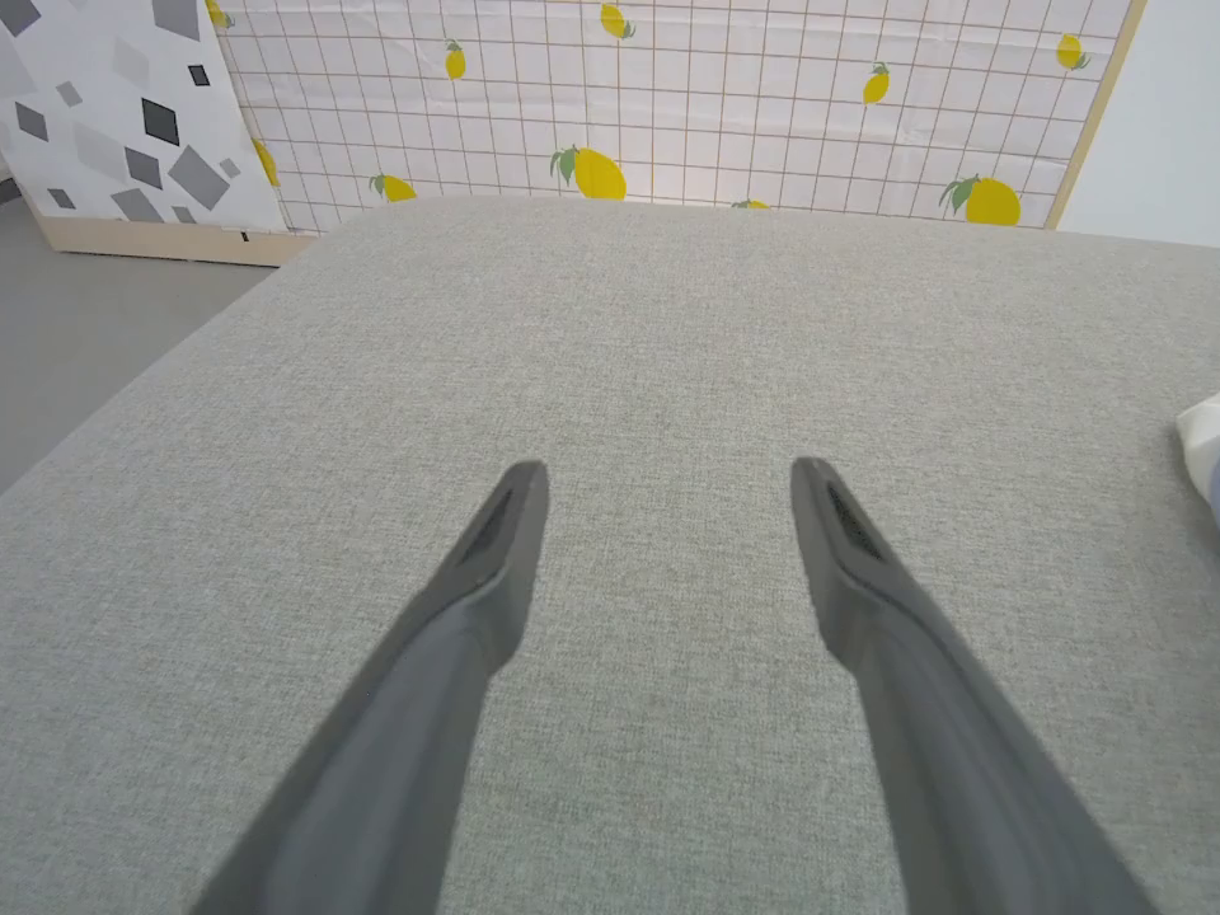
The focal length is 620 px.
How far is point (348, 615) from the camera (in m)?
0.205
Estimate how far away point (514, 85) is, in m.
0.898
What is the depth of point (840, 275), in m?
0.361
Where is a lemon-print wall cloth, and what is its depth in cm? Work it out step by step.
Location: (858, 106)
Edges: (245, 116), (1088, 116)
Apparent span = 1088 - 245 = 843 px
Actual span ≈ 125.0 cm
Distance = focal length * actual span / apparent span = 620 * 125.0 / 843 = 91.9 cm
